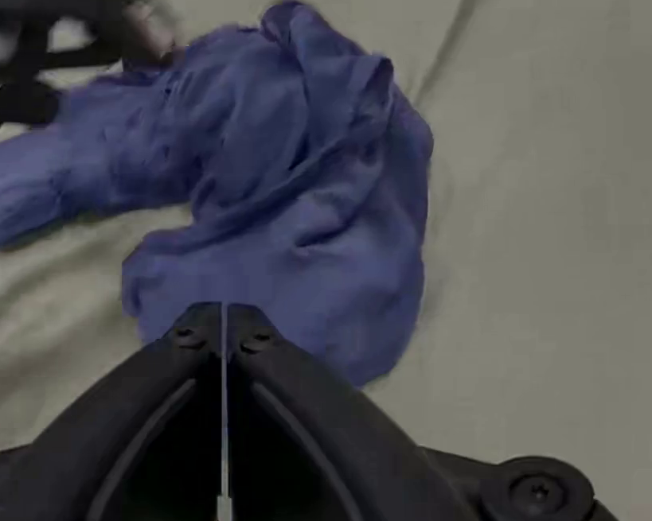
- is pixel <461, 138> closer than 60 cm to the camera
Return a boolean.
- True
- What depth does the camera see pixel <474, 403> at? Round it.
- 25 cm.
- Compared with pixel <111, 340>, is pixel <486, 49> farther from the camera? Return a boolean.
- True
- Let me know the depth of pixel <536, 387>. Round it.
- 25 cm.
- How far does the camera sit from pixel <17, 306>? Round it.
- 27 cm.
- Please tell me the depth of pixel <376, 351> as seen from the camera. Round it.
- 24 cm.
